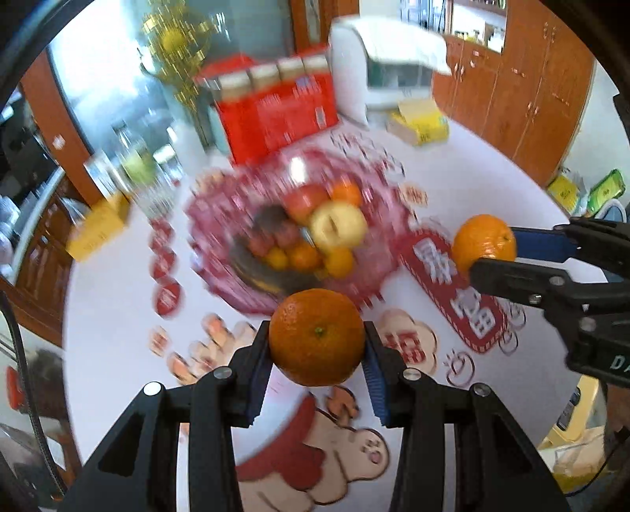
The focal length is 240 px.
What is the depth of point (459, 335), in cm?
25.5
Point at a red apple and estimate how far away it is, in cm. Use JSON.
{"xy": [300, 203], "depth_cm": 31.0}
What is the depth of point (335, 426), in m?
0.216
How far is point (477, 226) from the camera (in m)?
0.109
